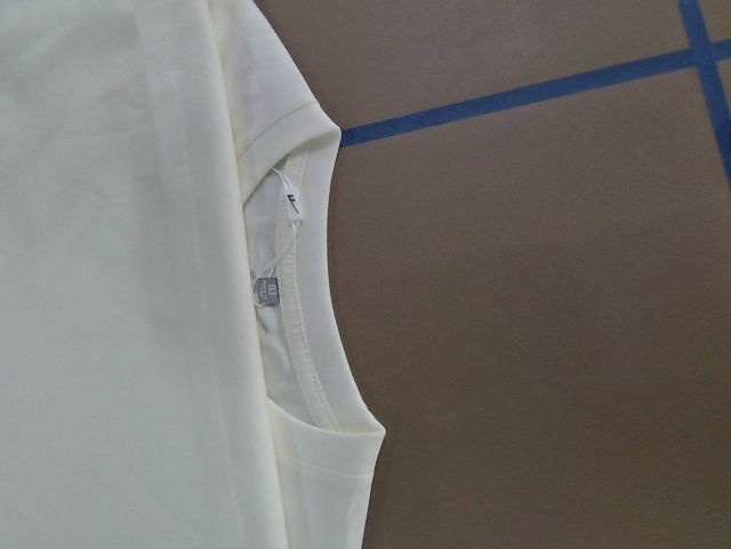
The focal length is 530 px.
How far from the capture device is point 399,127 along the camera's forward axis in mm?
294

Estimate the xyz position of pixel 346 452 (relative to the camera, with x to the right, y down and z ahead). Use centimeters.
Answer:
(-1.1, 9.4, 27.8)

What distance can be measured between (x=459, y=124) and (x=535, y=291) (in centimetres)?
9.9

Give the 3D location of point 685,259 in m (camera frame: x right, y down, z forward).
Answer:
(0.159, -0.007, 0.263)

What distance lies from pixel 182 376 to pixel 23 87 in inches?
8.49

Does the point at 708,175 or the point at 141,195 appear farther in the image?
the point at 141,195

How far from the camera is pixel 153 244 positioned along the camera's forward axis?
307 millimetres

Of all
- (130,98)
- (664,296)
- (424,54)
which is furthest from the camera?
(130,98)

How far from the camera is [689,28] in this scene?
27.6cm

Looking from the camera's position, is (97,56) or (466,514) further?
(97,56)

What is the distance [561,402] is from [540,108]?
154 mm

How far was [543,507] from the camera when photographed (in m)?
0.260

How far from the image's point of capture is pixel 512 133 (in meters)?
0.284

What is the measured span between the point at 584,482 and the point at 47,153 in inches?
14.12

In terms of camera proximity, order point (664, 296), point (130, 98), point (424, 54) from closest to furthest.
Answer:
point (664, 296)
point (424, 54)
point (130, 98)

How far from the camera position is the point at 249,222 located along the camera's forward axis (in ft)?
0.983

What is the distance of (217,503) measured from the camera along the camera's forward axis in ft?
0.934

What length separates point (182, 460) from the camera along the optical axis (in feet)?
0.955

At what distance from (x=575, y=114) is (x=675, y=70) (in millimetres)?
55

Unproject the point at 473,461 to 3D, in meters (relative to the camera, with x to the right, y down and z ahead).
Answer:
(0.054, 0.095, 0.267)

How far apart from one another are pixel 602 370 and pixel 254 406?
0.182 meters

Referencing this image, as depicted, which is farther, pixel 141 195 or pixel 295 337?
pixel 141 195

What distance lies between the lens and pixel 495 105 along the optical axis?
0.287 meters
